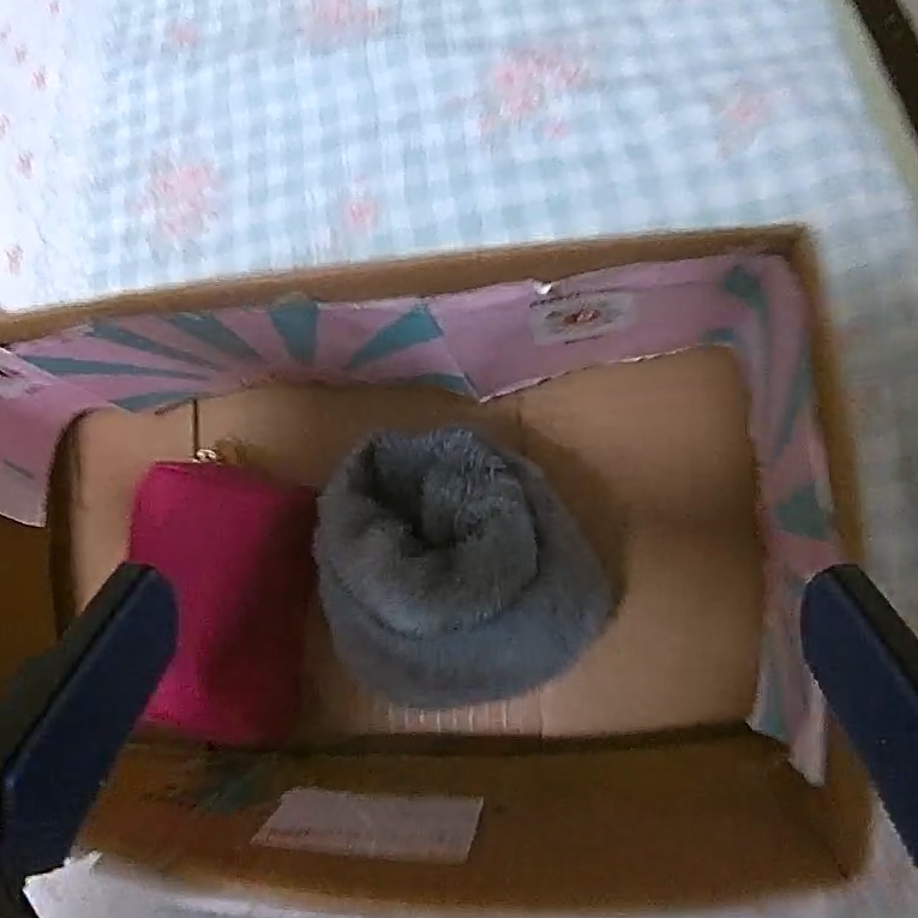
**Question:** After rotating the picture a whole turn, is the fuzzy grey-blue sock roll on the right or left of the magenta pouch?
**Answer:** Right

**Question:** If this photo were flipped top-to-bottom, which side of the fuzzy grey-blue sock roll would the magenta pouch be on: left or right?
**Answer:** Left

